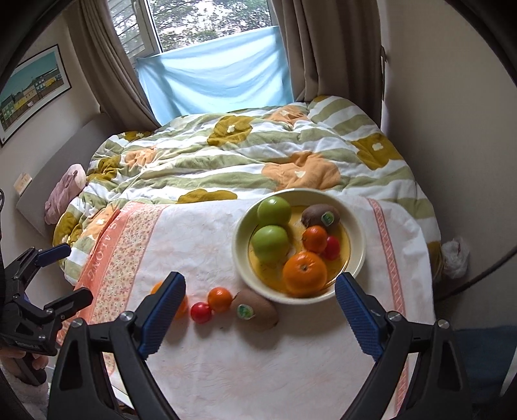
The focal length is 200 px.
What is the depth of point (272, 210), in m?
0.302
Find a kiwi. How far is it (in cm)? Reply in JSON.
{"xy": [319, 214], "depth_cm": 28.3}
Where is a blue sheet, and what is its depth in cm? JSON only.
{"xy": [213, 74], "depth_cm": 113.8}
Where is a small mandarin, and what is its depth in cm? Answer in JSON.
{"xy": [315, 239], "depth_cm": 25.3}
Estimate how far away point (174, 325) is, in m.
0.258
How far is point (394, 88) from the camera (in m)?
0.758
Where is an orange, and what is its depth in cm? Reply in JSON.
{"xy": [305, 275], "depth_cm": 22.8}
